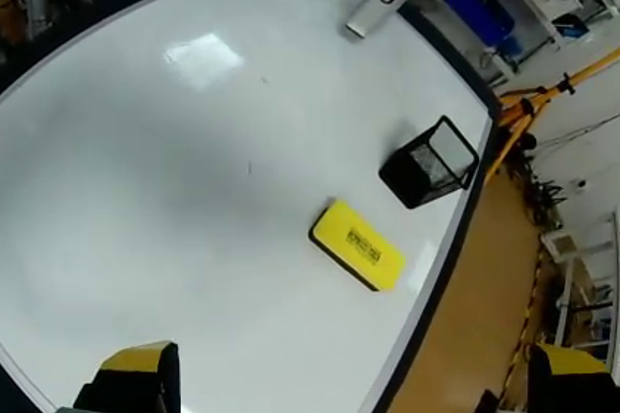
### Length of the eraser at (359, 244)? Round it. Answer in a sentence.
At full length, the eraser at (359, 244) measures close to 12cm.

